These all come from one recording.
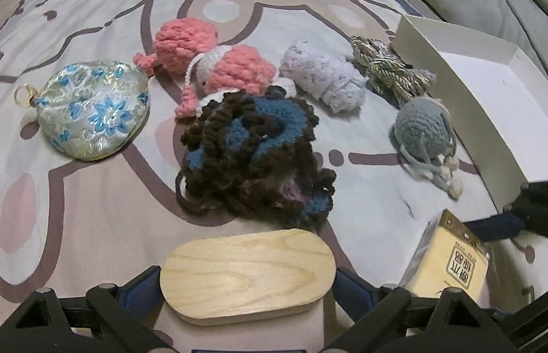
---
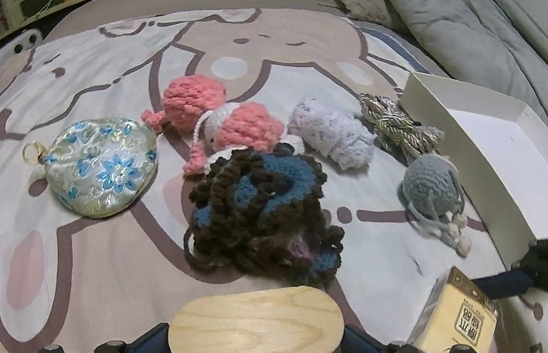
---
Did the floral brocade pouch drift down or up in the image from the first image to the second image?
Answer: down
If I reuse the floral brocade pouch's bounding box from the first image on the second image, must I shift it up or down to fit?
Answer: down
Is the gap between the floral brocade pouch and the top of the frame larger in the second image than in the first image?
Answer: yes
